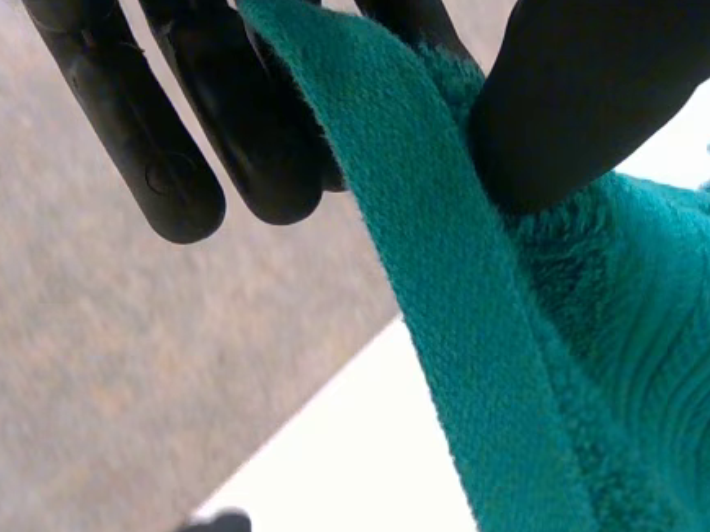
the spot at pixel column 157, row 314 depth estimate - 25 inches.
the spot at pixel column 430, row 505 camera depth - 17 inches.
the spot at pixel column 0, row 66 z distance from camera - 22 inches.
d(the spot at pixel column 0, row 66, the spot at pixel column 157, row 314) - 11 inches.
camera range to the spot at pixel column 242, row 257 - 26 inches.
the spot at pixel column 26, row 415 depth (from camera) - 24 inches.
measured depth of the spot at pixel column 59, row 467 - 24 inches.
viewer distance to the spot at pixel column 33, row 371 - 24 inches.
